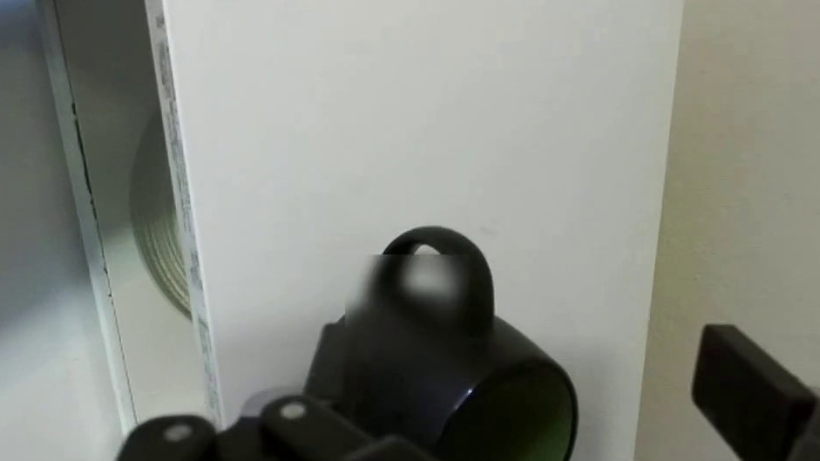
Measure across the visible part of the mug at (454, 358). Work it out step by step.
Real size ≈ 11.9 cm
Endpoints: (363, 301), (575, 435)
Apparent size = sqrt((575 - 363)^2 + (435 - 301)^2) = 251 px
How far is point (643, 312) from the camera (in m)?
0.509
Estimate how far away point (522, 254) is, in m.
0.411
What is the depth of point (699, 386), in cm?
16.1
